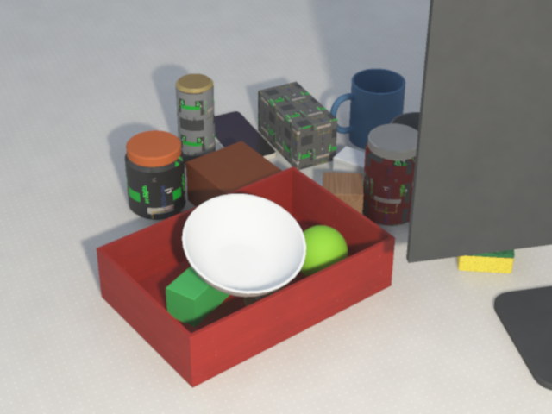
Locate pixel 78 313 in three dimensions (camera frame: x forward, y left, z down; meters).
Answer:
(1.335, 0.239, 0.129)

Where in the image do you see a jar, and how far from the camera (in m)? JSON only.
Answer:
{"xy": [155, 174], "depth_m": 1.447}

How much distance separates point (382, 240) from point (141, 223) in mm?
340

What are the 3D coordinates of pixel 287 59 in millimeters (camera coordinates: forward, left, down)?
(1884, -20, -252)

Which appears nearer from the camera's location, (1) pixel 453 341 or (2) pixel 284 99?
(1) pixel 453 341

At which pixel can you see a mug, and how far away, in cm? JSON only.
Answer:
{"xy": [371, 103], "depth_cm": 159.9}

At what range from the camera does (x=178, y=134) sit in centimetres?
157.5

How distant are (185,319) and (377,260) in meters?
0.241

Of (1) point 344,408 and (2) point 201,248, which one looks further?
(2) point 201,248

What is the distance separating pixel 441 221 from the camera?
1159 millimetres

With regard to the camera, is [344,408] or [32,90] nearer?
[344,408]

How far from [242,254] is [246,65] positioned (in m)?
0.599

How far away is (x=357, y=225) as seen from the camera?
138.8 centimetres

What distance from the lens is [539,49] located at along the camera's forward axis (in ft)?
3.487

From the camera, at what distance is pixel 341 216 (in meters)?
1.409

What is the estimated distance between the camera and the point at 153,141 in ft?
4.826

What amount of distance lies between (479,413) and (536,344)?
12.9cm

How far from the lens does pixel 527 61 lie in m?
1.068

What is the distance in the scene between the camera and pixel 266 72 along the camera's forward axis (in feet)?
6.054
